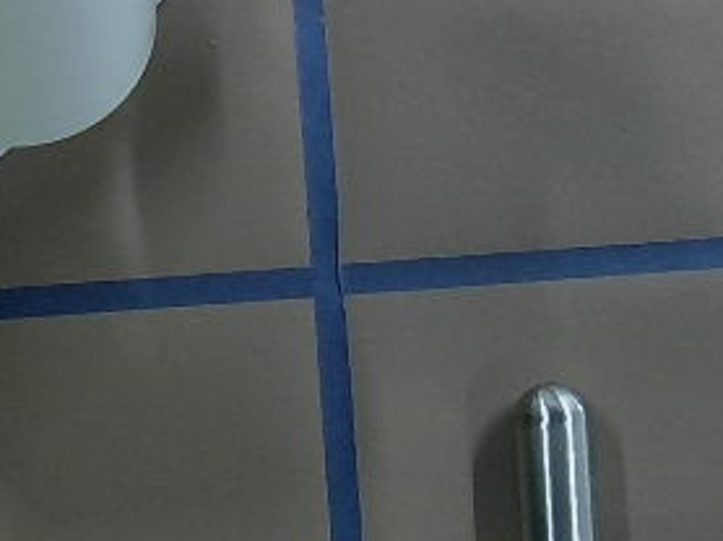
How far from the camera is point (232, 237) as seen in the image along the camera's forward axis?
38.3 cm

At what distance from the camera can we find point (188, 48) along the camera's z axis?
0.388 m

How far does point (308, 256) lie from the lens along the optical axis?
15.10 inches

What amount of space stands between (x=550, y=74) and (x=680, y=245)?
0.225ft

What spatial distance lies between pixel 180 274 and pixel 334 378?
2.31 inches

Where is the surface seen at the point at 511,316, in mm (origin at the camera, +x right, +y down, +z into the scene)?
(47, 15, 384)

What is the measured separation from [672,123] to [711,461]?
108 mm

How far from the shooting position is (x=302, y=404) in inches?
14.92

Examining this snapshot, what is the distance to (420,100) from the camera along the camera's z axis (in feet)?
1.277

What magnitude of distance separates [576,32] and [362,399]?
13.6 centimetres

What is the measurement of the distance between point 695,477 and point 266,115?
0.178m

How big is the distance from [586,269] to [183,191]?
0.427 feet

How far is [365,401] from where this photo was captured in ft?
1.246

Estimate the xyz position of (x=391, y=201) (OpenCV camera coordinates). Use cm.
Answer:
(0.9, -2.2, 38.6)

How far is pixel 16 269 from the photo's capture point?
0.380 m

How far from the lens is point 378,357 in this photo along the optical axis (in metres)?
0.381

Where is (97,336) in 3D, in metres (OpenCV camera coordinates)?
(-0.083, 0.021, 0.379)

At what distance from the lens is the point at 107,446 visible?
37.6 cm
